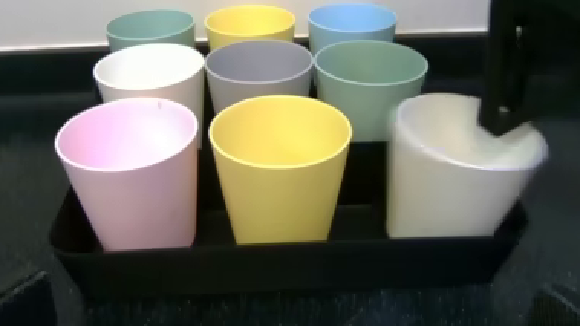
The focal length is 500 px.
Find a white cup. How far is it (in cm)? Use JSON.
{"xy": [455, 176], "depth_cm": 24.2}
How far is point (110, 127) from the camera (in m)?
0.290
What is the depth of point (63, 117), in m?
0.483
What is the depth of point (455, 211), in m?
0.256
